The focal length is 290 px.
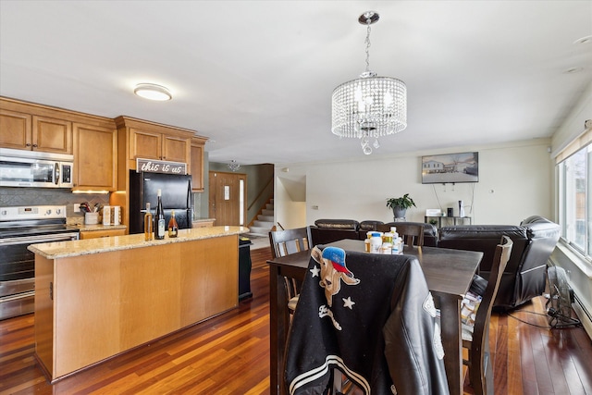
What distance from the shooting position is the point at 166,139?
4.20 metres

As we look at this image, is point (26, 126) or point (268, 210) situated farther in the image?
point (268, 210)

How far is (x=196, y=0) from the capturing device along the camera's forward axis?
1559 millimetres

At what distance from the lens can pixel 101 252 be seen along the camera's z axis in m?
2.03

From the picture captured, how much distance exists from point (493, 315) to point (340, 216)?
4841 millimetres

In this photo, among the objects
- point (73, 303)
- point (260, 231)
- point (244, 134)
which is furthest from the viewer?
point (260, 231)

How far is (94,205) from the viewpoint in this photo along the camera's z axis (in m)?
4.04

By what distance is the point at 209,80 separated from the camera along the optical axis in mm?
2627

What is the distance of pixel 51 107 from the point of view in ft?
10.8

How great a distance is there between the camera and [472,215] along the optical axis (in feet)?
19.5

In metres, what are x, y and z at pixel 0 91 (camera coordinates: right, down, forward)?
(-2.86, -1.03, 2.81)

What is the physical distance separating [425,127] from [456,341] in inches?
145

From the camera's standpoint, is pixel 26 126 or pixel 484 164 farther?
pixel 484 164

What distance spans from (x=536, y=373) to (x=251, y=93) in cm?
325

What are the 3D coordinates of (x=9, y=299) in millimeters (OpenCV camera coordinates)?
(-2841, 1010, 2875)

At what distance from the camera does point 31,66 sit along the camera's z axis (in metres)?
2.29

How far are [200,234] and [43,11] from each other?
189 centimetres

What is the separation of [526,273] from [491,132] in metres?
2.62

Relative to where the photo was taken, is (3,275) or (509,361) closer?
(509,361)

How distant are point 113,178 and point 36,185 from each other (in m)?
0.78

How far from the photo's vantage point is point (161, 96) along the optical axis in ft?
9.31

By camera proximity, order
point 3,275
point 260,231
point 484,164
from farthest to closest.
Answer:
point 260,231 > point 484,164 > point 3,275

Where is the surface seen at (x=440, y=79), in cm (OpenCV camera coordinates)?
(129, -106, 258)
